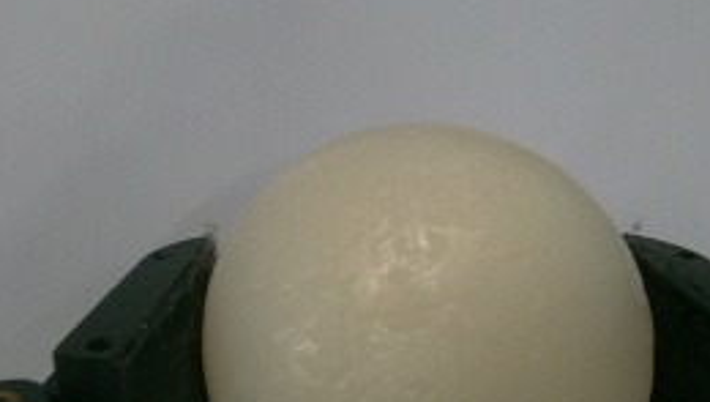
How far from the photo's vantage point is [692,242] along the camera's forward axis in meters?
0.125

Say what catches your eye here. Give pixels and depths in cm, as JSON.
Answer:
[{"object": "cream-coloured ball", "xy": [427, 340], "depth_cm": 7.0}]

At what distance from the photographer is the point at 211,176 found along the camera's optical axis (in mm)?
129

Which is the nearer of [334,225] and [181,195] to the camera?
[334,225]

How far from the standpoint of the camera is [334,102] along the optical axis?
13.8 cm

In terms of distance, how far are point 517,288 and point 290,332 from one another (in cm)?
2.9

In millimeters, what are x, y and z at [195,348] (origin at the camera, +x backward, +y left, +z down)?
(-82, 22, 21)

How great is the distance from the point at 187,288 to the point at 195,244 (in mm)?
13

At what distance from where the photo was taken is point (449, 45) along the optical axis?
0.481 feet

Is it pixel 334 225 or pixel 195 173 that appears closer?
pixel 334 225

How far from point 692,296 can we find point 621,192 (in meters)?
0.056

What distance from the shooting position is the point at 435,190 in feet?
0.258

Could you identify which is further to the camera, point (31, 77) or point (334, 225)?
point (31, 77)

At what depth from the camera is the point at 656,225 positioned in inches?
4.98

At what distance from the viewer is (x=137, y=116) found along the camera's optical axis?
0.446ft

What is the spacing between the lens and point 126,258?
0.395 feet

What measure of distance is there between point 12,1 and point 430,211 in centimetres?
13.1

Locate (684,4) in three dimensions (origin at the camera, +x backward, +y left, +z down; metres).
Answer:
(-0.154, -0.084, -0.050)
